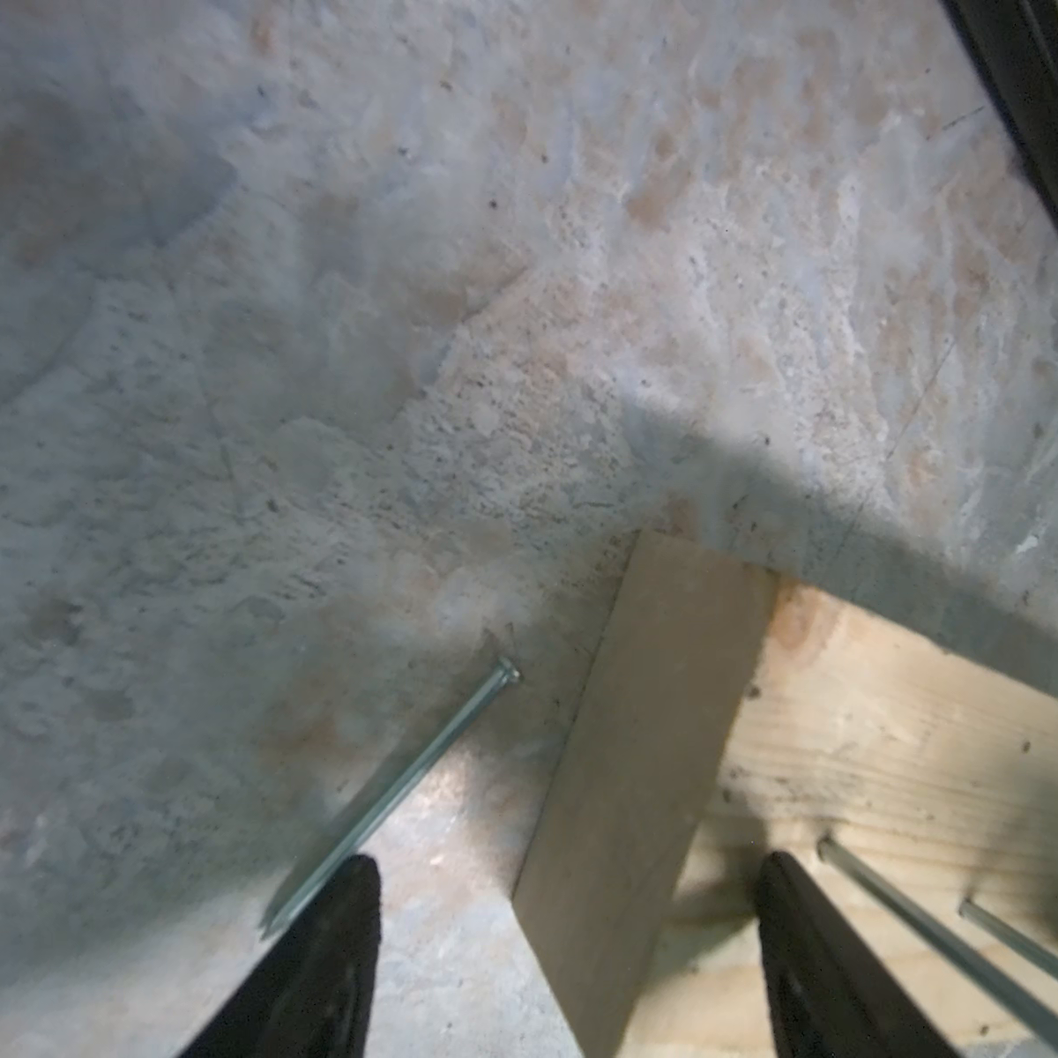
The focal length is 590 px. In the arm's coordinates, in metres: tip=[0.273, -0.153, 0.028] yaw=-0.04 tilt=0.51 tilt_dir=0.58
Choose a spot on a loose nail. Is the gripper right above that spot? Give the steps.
Loose nail: at (400, 787)
Spot straight below the gripper: (517, 796)
Gap right in the image ≈ -0.022 m
Gap up in the image ≈ 0.007 m
Image right, in the arm's axes = (cos(yaw), sin(yaw)) = (cos(-0.04), sin(-0.04)) = (0.999, -0.040)
Image up, in the arm's axes = (-sin(yaw), cos(yaw)) = (0.040, 0.999)
Move = gap right × image right + gap up × image up = -0.022 × (0.999, -0.040) + 0.007 × (0.040, 0.999) = (-0.022, 0.008) m
Target = tip + move = (0.273, -0.153) + (-0.022, 0.008) = (0.251, -0.145) m
Distance to move = √((-0.022)² + 0.008²) = 0.023 m
Lined up (within 0.02 m)? 0.023 ≥ 0.02, so no
